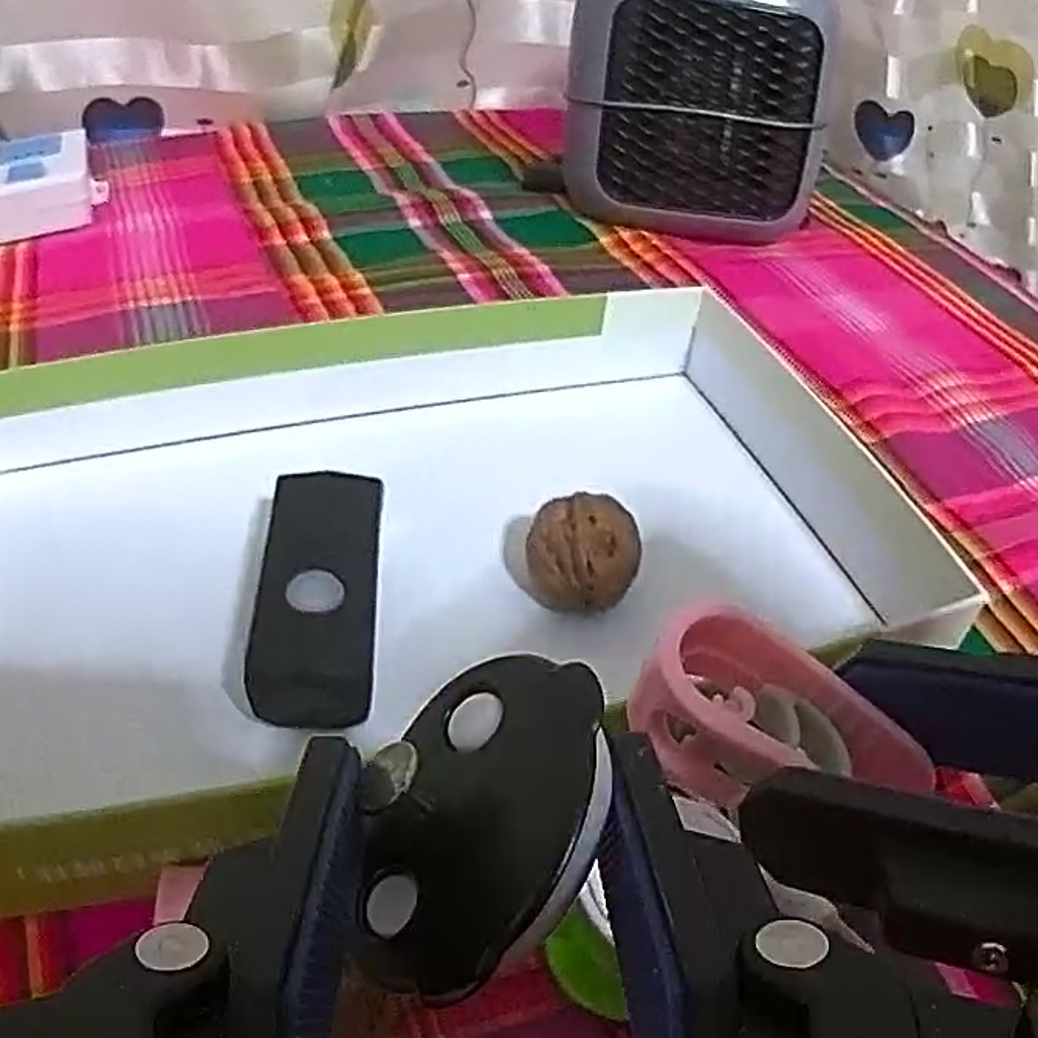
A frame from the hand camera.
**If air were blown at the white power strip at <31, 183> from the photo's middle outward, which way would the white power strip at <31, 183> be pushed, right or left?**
left

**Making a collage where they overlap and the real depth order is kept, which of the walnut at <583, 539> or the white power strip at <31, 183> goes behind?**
the white power strip

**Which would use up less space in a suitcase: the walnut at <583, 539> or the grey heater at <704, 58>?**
the walnut

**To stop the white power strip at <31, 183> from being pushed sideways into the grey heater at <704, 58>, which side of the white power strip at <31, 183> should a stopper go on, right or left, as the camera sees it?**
right

